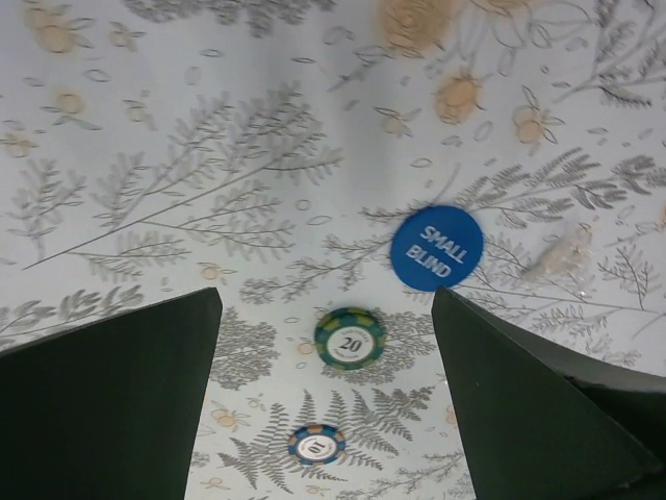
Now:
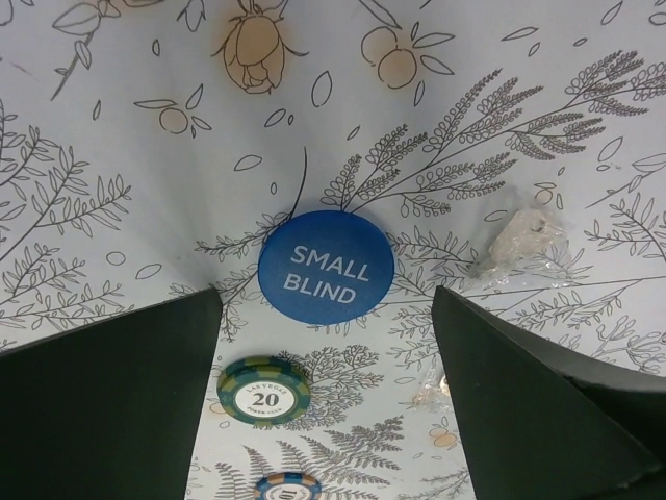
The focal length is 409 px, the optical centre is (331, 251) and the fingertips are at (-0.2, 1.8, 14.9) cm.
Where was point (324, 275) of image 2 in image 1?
[436, 252]
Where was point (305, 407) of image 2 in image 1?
[374, 359]
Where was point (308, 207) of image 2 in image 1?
[444, 202]
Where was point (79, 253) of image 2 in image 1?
[281, 195]
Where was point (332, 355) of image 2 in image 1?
[408, 319]
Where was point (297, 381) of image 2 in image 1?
[380, 333]
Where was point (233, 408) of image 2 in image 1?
[324, 347]
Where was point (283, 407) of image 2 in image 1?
[359, 355]
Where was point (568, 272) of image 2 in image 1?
[581, 291]
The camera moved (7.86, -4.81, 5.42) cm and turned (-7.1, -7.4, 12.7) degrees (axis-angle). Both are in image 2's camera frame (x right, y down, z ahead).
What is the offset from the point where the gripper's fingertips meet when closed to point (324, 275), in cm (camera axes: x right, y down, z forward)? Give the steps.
Same point in image 1: (436, 252)
Lens distortion: small
Corrected for the turn = (436, 252) rotated by (7.1, 7.4, -12.7) degrees = (487, 170)
Disparity in x = 487 - 324 = 163 px
Pixels from centre = 487 - 331 = 156 px
Depth = (focal length * move right - pixels from centre * move ahead) / disparity = (409 * 7.86 - 156 * 5.42) / 163 = (3214.74 - 845.52) / 163 = 2369.22 / 163 = 14.5 cm
Right of the camera = (x - centre x) * depth / focal length = (324 - 331) * 14.5 / 409 = -0.2 cm
Down from the camera = (y - centre y) * depth / focal length = (275 - 251) * 14.5 / 409 = 0.9 cm
From the fingertips = (right, down, depth) - fingertips = (-0.2, 0.9, 14.5) - (-0.2, 1.8, 14.9) = (0.0, -0.9, -0.4) cm
Between the fingers? yes
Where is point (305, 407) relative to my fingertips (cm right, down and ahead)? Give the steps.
Same point in image 1: (374, 359)
Lens distortion: small
Corrected for the turn = (374, 359) rotated by (7.1, 7.4, -12.7) degrees = (444, 291)
Disparity in x = 444 - 305 = 139 px
Pixels from centre = 444 - 331 = 113 px
Depth = (focal length * move right - pixels from centre * move ahead) / disparity = (409 * 7.86 - 113 * 5.42) / 139 = (3214.74 - 612.46) / 139 = 2602.28 / 139 = 18.7 cm
Right of the camera = (x - centre x) * depth / focal length = (305 - 331) * 18.7 / 409 = -1.2 cm
Down from the camera = (y - centre y) * depth / focal length = (407 - 251) * 18.7 / 409 = 7.1 cm
From the fingertips = (right, down, depth) - fingertips = (-1.2, 7.1, 18.7) - (-0.2, 1.8, 14.9) = (-1.0, 5.3, 3.8) cm
Between the fingers? no
